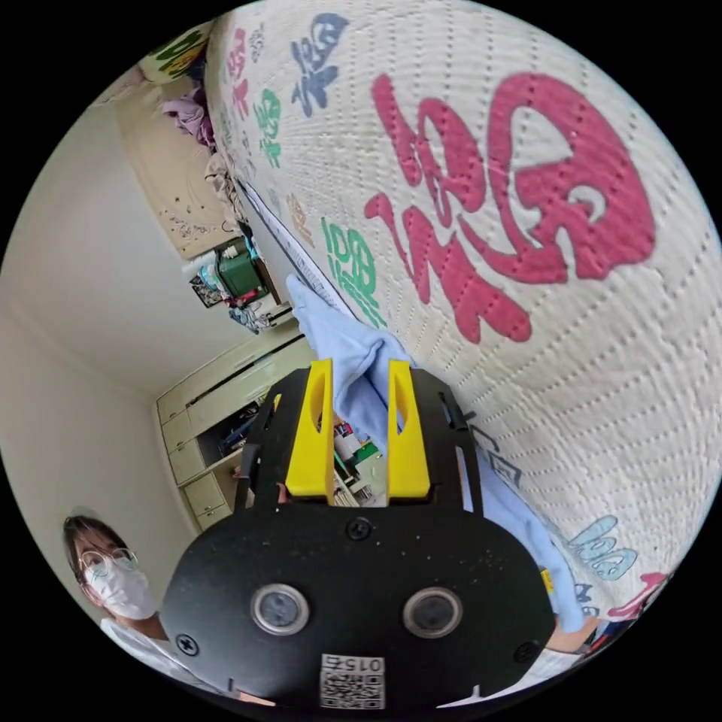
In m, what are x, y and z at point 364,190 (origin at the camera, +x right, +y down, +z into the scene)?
(0.000, -0.125, 0.119)

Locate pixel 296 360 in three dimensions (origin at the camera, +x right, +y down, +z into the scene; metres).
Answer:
(-1.002, -0.102, 3.063)

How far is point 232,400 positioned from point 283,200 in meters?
3.240

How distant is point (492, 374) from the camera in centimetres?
11.5

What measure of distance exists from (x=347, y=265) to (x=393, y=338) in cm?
10.1

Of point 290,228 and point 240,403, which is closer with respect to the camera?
point 290,228

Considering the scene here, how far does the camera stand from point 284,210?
0.305 metres

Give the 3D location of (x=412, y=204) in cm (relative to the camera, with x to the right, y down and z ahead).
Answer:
(2.7, -9.1, 9.6)

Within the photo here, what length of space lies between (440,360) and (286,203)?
1.131ft

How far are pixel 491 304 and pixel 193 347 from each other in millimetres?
3629

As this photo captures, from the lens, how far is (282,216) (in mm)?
343

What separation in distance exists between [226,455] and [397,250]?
146.48 inches

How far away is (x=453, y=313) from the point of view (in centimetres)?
12.1

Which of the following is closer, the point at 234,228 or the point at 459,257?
the point at 459,257

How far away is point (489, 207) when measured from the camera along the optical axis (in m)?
0.062

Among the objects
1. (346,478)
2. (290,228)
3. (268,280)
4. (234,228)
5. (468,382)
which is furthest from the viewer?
(346,478)

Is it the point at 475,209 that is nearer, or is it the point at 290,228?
the point at 475,209

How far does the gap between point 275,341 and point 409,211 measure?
3302 millimetres

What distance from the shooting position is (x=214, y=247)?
1.650m

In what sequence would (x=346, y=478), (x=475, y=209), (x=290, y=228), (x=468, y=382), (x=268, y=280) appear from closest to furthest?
(x=475, y=209)
(x=468, y=382)
(x=290, y=228)
(x=268, y=280)
(x=346, y=478)

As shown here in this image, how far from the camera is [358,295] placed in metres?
0.248

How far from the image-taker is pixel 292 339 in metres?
3.116

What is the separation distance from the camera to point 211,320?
246.1 cm
